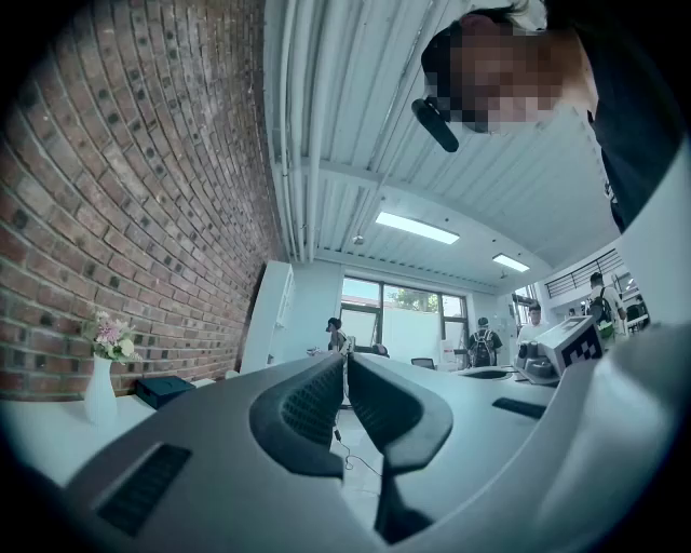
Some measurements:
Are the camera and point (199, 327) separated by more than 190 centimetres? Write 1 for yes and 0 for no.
0
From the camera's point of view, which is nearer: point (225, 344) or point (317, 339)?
Going with point (225, 344).
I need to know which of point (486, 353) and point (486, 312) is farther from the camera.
Looks like point (486, 312).
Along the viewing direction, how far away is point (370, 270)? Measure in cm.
Estimated at 350 centimetres.
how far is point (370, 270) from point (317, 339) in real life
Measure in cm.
It comes to 177 centimetres.
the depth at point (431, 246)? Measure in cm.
Around 286 centimetres.
